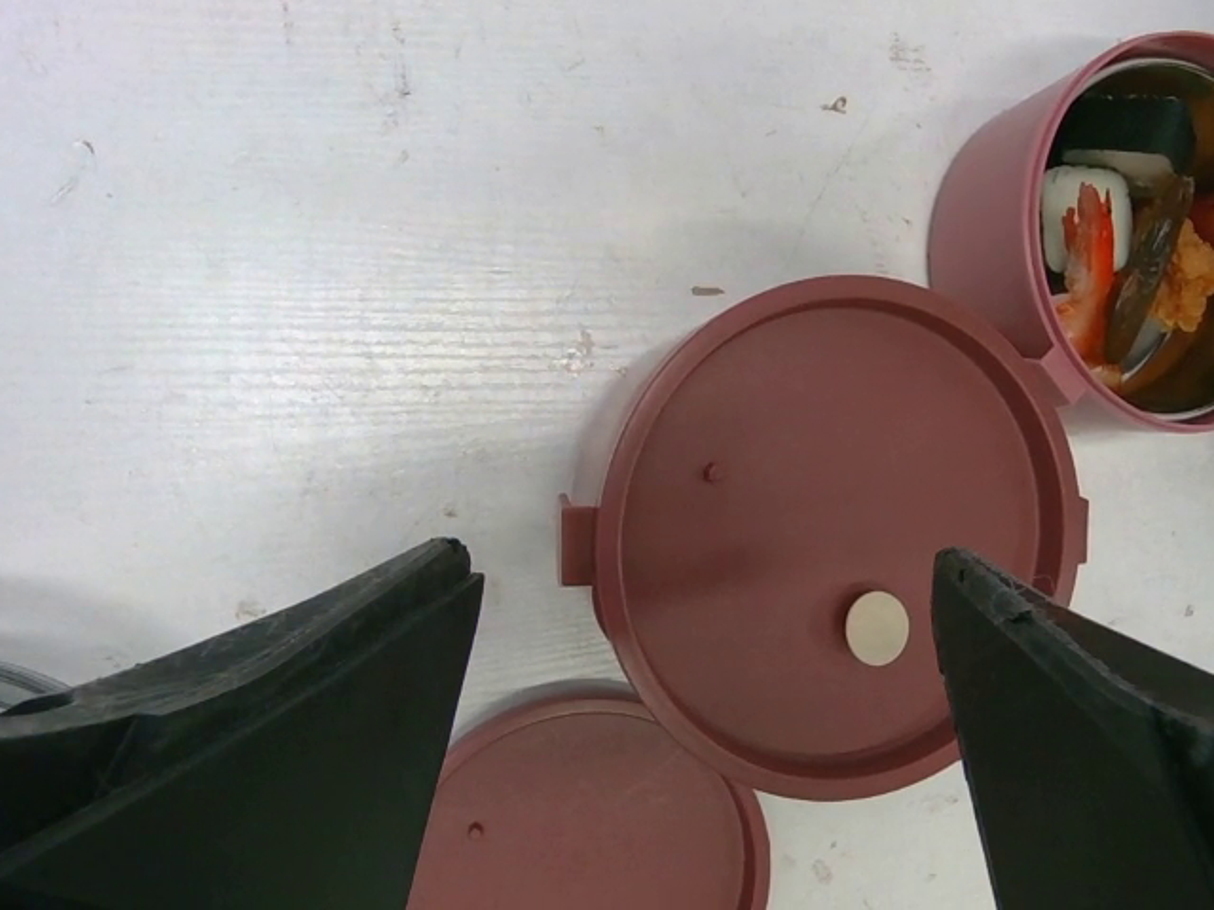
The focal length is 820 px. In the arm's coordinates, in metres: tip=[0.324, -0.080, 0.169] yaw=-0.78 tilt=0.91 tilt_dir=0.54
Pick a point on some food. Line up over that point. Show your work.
Food: at (1125, 133)
Going straight down, the gripper lands at: (629, 524)
Error right in the picture ≈ 0.197 m
Error up in the picture ≈ 0.142 m
Picture right, in the arm's axes = (cos(yaw), sin(yaw)) = (cos(-0.78), sin(-0.78)) = (0.711, -0.703)
Picture up, in the arm's axes = (-sin(yaw), cos(yaw)) = (0.703, 0.711)
Move = error right * picture right + error up * picture up = 0.197 * (0.711, -0.703) + 0.142 * (0.703, 0.711) = (0.240, -0.038) m
Goal = tip + move = (0.324, -0.080) + (0.240, -0.038) = (0.564, -0.118) m
Distance to move = sqrt(0.240^2 + (-0.038)^2) = 0.243 m
Lined up to begin with (within 0.02 m)? 0.243 >= 0.02, so no
